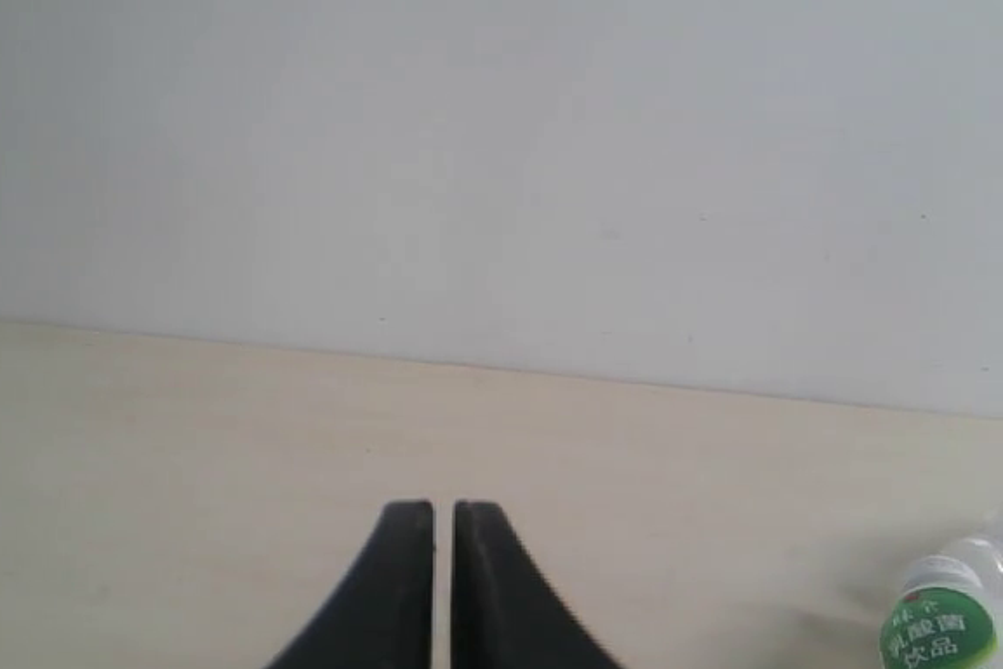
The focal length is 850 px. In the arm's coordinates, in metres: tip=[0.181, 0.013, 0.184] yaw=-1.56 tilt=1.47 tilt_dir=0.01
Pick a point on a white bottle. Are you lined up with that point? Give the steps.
White bottle: at (949, 661)
Going straight down, the gripper lands: below the picture
Offset right in the picture ≈ 0.228 m
Offset up in the picture ≈ 0.171 m
Picture right, in the arm's axes = (cos(yaw), sin(yaw)) = (cos(-1.56), sin(-1.56)) = (0.011, -1.000)
Picture up, in the arm's axes = (-sin(yaw), cos(yaw)) = (1.000, 0.011)
Move = offset right * picture right + offset up * picture up = 0.228 * (0.011, -1.000) + 0.171 * (1.000, 0.011) = (0.174, -0.226) m
New position = tip + move = (0.181, 0.013) + (0.174, -0.226) = (0.355, -0.213) m
Length of the move = sqrt(0.174^2 + (-0.226)^2) = 0.285 m
Lined up (within 0.02 m)? 0.285 >= 0.02, so no
